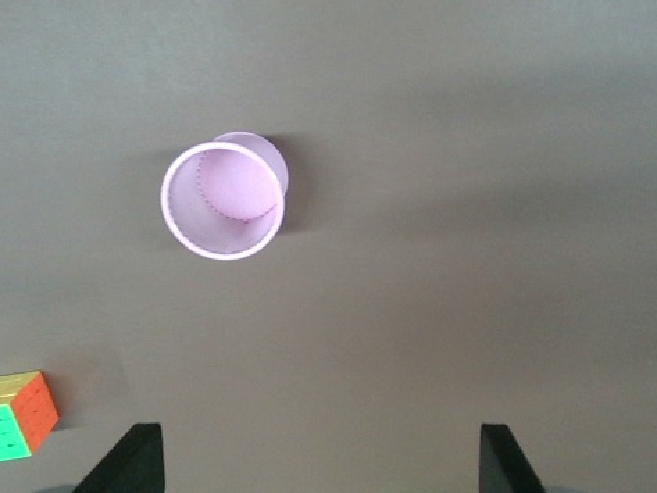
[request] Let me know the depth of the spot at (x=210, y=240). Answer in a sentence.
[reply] The spot at (x=210, y=240) appears at a camera distance of 17.2 inches.
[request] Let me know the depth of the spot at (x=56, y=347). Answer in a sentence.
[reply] The spot at (x=56, y=347) appears at a camera distance of 21.5 inches.
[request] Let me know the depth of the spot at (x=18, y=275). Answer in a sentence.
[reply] The spot at (x=18, y=275) appears at a camera distance of 20.6 inches.
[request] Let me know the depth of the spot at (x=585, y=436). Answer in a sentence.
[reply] The spot at (x=585, y=436) appears at a camera distance of 23.1 inches.
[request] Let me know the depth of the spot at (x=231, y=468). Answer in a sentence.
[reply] The spot at (x=231, y=468) appears at a camera distance of 23.5 inches.
